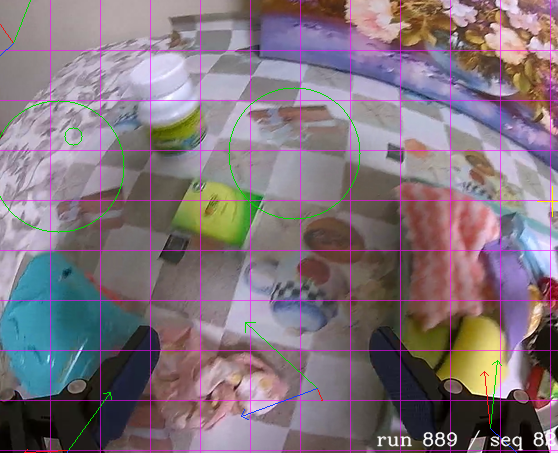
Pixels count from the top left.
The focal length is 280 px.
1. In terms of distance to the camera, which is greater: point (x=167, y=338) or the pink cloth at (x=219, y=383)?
point (x=167, y=338)
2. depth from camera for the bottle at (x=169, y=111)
8.1 inches
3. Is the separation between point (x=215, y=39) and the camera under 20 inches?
yes
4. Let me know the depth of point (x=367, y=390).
6.9 inches
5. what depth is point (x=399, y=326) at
6.9 inches
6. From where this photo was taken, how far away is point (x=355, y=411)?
6.6 inches
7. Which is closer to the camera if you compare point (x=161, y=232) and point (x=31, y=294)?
point (x=31, y=294)
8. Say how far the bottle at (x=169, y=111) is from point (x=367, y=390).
10.8 inches
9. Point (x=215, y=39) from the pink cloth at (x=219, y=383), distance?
18.9 inches
